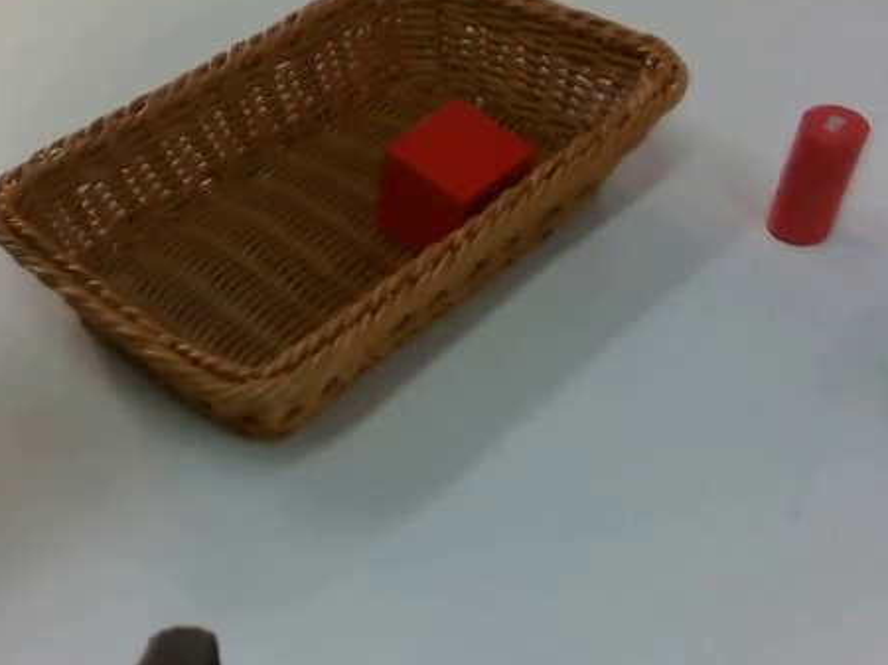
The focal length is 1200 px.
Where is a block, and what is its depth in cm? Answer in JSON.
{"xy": [446, 166], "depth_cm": 51.5}
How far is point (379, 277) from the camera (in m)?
0.548
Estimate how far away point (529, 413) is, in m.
0.500
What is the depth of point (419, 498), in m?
0.474
